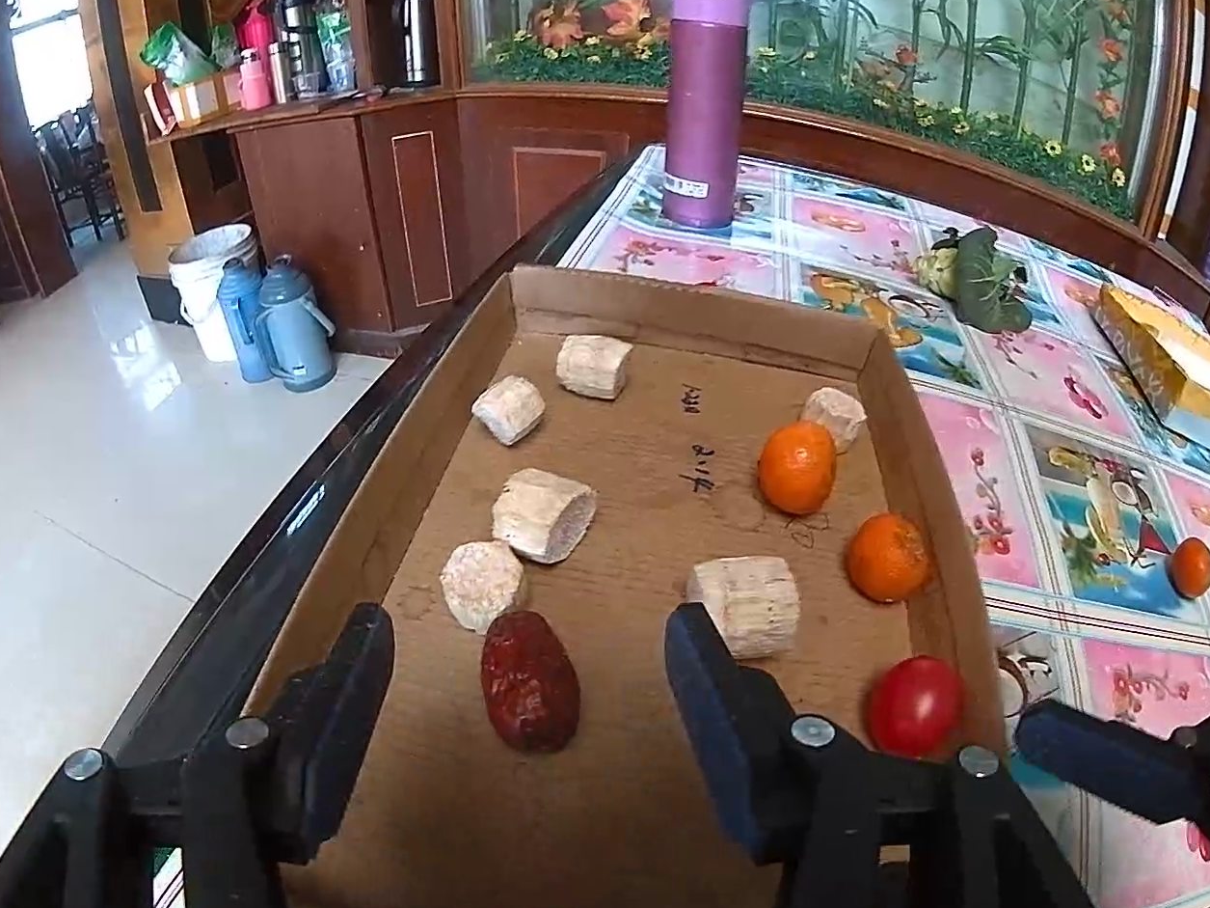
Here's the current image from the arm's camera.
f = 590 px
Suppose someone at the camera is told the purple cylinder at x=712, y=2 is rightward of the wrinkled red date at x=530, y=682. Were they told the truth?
yes

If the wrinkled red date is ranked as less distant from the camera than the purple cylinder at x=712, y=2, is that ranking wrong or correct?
correct

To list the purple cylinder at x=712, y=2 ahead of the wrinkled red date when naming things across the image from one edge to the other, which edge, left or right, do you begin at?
right

